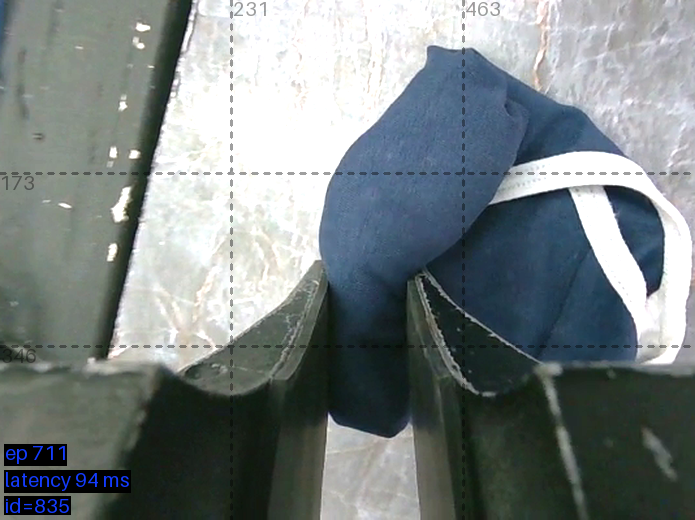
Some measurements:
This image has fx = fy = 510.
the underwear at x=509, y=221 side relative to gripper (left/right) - Right
